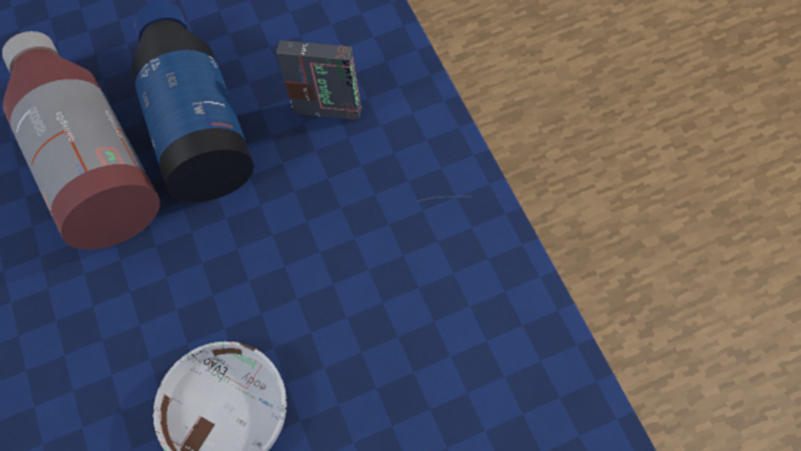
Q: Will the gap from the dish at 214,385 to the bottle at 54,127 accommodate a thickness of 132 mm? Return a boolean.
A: false
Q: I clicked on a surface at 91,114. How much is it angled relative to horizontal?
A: approximately 42 degrees
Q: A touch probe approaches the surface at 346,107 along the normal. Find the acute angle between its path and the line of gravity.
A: approximately 90 degrees
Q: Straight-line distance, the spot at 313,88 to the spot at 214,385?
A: approximately 176 mm
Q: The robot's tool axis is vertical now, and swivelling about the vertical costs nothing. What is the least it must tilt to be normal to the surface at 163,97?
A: approximately 21 degrees
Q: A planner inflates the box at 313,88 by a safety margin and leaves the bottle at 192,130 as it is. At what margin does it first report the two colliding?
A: approximately 33 mm
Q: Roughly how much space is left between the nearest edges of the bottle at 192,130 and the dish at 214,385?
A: approximately 90 mm
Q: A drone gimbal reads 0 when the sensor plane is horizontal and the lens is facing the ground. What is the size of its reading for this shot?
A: approximately 25 degrees
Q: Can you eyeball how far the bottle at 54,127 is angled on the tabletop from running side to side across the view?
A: approximately 59 degrees
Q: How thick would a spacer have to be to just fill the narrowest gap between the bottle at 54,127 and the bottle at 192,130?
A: approximately 6 mm
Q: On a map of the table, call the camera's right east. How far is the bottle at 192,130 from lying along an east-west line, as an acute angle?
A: approximately 68 degrees
